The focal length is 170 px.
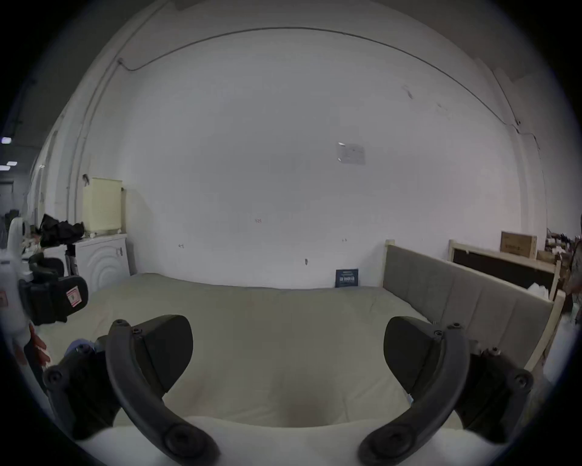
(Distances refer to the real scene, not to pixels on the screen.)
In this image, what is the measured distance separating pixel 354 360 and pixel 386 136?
4.799 feet

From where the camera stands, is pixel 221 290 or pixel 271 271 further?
pixel 271 271

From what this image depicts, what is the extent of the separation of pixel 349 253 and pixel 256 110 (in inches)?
50.25

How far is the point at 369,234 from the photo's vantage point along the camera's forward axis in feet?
3.822

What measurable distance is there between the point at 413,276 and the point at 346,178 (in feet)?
2.525

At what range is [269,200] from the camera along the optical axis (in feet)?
3.753

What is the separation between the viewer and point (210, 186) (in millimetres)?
1136

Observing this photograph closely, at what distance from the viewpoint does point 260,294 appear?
1025mm

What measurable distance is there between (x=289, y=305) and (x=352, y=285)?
0.562 m

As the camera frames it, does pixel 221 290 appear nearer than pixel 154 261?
Yes

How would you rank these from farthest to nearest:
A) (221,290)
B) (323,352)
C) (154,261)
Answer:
(154,261) → (221,290) → (323,352)

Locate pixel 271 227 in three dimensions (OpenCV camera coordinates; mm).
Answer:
(-131, -39, 1160)

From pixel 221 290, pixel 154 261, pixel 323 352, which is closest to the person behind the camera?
pixel 323 352

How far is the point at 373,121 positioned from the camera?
1075 millimetres

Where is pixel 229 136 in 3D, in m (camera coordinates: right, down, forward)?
(-0.460, -0.717, 1.103)

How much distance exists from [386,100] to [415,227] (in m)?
1.116

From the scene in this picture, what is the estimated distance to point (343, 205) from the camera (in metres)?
1.147

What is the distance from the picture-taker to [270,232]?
1162 millimetres

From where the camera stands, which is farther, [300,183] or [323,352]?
[300,183]

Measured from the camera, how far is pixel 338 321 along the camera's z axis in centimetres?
72.3

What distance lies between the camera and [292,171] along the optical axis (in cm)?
112.6

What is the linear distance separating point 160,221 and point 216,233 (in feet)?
1.810

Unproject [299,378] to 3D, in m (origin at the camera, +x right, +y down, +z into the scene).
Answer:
(0.026, 0.441, 0.405)
